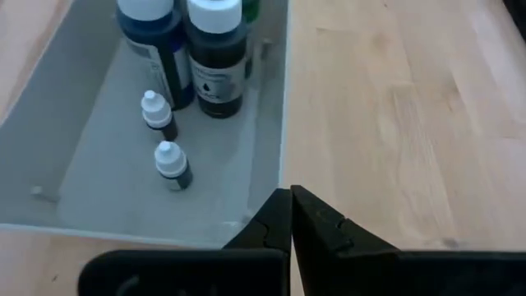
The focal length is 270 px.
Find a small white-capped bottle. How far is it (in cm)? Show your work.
Position in the image: (173, 164)
Opposite edges: (160, 173), (186, 157)
Apparent size = sqrt((186 - 160)^2 + (173 - 157)^2) = 31 px
True size ≈ 1.7 cm
Distance = focal length * true size / apparent size = 270 * 1.7 / 31 = 14.8 cm
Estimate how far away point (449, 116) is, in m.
0.247
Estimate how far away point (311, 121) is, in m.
0.224
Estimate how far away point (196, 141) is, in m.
0.200
